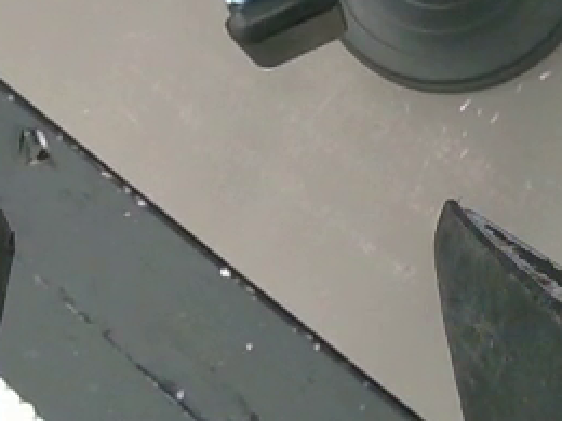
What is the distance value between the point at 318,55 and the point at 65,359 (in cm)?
18.8

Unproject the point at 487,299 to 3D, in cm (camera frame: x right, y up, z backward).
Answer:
(2.9, -1.2, -12.2)

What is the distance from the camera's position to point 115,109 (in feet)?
1.33

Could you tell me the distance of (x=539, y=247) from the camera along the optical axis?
338 millimetres

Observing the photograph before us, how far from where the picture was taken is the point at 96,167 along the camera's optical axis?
0.41 meters

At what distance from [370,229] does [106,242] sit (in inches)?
5.02

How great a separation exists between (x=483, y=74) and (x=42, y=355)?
244 mm

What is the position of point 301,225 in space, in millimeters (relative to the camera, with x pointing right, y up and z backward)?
(9, -6, -373)

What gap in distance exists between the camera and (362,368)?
0.36 m

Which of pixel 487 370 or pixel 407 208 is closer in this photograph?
pixel 487 370

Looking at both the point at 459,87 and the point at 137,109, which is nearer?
the point at 459,87

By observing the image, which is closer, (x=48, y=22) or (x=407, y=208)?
(x=407, y=208)

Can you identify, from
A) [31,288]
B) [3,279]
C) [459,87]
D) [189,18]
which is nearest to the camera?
[3,279]

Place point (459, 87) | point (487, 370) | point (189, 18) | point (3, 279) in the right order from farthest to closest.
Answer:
point (189, 18), point (459, 87), point (3, 279), point (487, 370)

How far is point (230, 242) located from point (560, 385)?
0.29 meters

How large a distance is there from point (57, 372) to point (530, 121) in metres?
0.25

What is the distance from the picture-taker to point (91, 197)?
0.41 metres

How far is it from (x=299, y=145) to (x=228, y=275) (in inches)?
2.61

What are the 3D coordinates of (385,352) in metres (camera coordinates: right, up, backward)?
(0.043, -0.058, -0.360)

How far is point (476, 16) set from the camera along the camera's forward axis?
1.085ft

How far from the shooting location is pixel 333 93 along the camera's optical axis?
36.6 cm

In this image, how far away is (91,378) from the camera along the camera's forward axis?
405 mm

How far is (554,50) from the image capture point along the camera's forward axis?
33.3 centimetres
